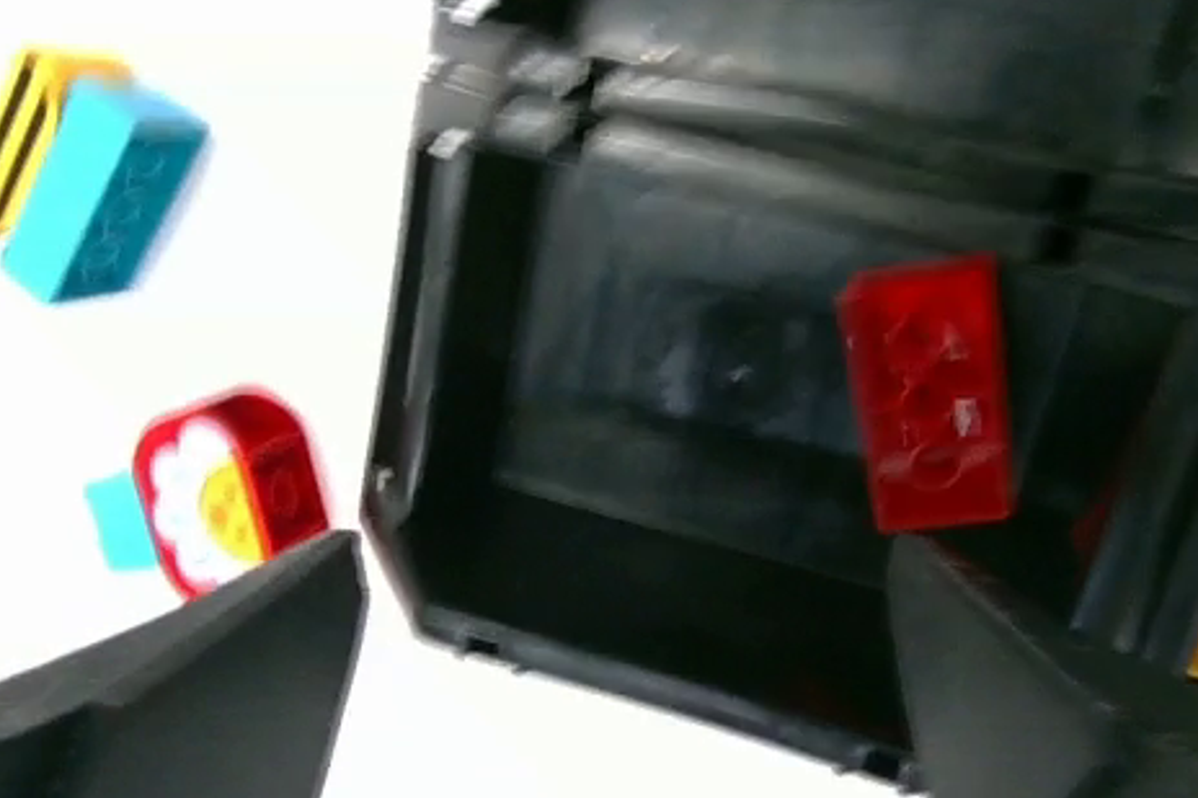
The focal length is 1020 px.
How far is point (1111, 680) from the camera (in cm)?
9.1
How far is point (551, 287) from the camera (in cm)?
27.8
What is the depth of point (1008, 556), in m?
0.257
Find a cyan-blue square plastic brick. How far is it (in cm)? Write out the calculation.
Location: (127, 145)
Opposite edges: (41, 167), (159, 226)
Apparent size = √((159 − 41)² + (226 − 167)²) = 132 px
True size ≈ 3.6 cm
Depth = focal length × true size ÷ apparent size = 1020 × 3.6 ÷ 132 = 27.8 cm
